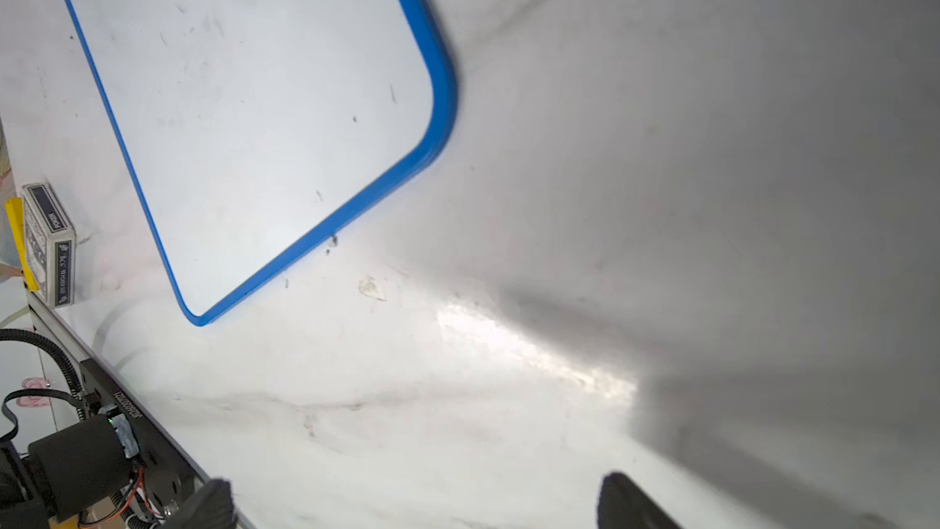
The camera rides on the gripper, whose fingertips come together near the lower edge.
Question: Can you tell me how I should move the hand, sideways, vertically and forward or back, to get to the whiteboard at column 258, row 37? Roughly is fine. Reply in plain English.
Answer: Should be 2 inches left, 4 inches up and 5 inches forward.

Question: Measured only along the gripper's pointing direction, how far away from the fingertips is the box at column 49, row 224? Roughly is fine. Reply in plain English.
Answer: I'd say 10 inches.

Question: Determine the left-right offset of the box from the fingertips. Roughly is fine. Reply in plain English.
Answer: Something like 12 inches left.

